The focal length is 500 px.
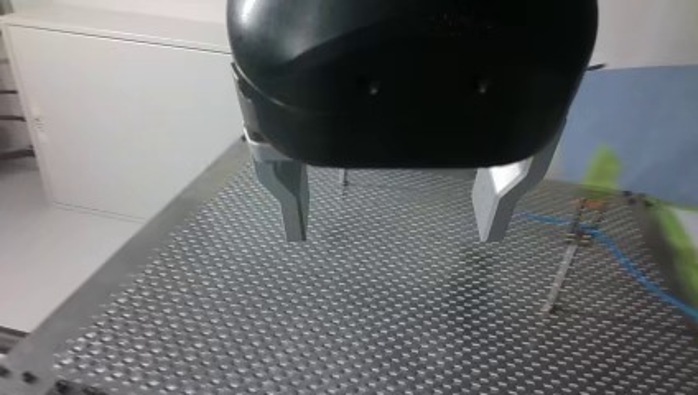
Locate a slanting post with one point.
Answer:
(563, 275)

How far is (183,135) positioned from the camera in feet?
5.50

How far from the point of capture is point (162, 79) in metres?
1.59

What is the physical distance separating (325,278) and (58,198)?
171.1cm

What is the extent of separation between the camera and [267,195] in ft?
2.82

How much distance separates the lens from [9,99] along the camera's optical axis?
2.04 m

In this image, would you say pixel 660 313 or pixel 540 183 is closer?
pixel 660 313

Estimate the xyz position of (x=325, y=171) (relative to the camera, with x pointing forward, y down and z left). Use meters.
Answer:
(0.944, -0.078, 0.056)

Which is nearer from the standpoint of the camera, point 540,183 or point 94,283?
point 94,283

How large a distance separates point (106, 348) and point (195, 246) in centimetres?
20.0

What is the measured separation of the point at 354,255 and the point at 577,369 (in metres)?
0.32

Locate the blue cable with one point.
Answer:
[632,267]

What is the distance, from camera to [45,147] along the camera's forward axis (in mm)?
1843

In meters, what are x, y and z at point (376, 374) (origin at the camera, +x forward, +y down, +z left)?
(0.553, 0.178, -0.024)

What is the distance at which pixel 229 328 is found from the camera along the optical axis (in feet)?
1.94

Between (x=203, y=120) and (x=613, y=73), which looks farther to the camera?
(x=203, y=120)

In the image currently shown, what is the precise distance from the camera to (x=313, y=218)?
0.81 meters

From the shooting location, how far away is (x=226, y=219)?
0.78m

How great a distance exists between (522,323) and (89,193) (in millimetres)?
1786
